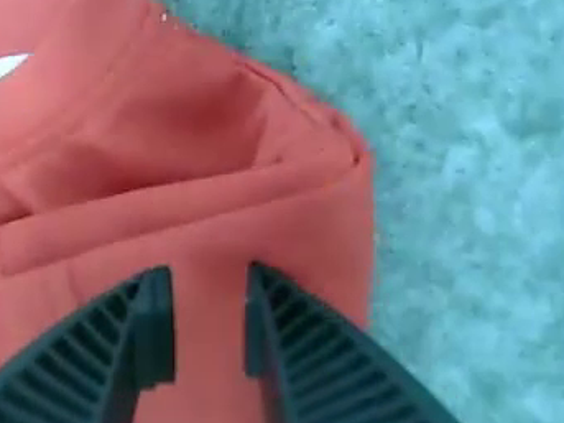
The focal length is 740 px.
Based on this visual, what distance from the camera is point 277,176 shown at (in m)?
0.14

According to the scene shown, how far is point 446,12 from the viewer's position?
0.16 metres

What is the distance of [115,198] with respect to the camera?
14.4 centimetres

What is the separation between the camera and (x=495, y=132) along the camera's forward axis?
15.7cm

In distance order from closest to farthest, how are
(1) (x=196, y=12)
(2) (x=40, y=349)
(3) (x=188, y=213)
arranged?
(2) (x=40, y=349) < (3) (x=188, y=213) < (1) (x=196, y=12)

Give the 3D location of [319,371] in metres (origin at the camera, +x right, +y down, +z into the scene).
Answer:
(0.005, 0.022, 0.104)

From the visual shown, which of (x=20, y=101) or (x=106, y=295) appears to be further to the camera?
(x=20, y=101)

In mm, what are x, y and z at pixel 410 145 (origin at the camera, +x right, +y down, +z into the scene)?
(27, -14, 159)

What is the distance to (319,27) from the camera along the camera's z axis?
16.2cm

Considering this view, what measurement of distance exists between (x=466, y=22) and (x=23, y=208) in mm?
100

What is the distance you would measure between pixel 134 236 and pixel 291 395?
0.06 metres

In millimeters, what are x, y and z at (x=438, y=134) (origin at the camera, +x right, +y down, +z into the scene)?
(32, -16, 158)

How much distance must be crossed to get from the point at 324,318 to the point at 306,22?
0.07 m

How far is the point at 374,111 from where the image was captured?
15.9cm

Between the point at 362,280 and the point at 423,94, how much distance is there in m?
0.04

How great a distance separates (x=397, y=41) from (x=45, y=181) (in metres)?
0.08

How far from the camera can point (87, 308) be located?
115mm

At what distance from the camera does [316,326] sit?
114mm

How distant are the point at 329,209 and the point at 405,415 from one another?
2.17 inches

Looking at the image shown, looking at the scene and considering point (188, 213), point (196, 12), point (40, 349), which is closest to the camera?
point (40, 349)

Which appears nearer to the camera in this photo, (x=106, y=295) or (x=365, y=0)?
(x=106, y=295)

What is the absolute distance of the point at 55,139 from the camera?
15.3 cm

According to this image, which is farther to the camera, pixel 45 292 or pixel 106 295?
pixel 45 292
